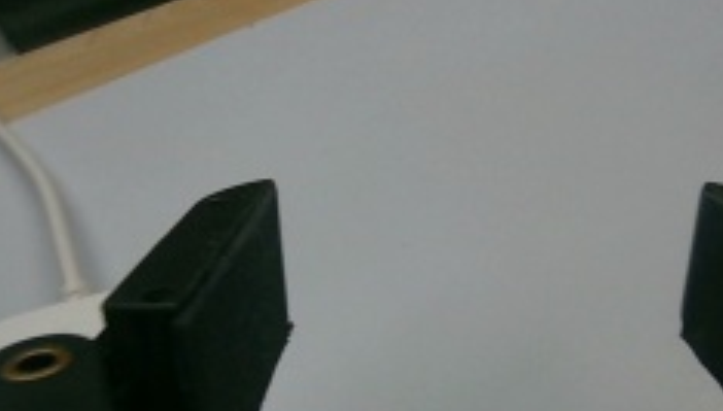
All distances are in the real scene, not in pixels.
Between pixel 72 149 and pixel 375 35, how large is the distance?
7.60 inches

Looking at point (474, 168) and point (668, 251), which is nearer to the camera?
point (668, 251)

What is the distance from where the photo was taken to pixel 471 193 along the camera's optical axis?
330mm

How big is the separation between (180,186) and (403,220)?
0.114 m

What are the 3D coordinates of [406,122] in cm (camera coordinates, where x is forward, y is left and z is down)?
(37.4, -2.6, -4.6)

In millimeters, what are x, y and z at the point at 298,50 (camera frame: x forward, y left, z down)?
(431, 38, -95)

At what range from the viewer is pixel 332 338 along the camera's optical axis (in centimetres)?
27.3

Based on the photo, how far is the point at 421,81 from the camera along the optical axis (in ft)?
1.320

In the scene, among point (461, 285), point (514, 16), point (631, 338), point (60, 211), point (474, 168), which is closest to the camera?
point (631, 338)

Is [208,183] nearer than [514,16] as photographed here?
Yes

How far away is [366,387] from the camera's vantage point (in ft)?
0.837

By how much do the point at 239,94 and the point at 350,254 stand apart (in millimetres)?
144

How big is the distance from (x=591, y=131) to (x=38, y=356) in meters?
0.333

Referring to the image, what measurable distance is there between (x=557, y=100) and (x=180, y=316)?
13.55 inches

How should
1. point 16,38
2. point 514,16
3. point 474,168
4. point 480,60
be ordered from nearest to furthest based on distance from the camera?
point 474,168 → point 480,60 → point 514,16 → point 16,38

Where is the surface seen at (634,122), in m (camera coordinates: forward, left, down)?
(0.365, -0.154, -0.047)

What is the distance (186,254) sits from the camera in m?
0.086

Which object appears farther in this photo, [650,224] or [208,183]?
[208,183]

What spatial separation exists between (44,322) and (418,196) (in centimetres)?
17.0

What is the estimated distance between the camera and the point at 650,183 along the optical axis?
32.8 centimetres

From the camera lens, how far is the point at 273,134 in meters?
0.372

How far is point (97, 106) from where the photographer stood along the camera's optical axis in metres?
0.399

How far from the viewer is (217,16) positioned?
1.636 feet
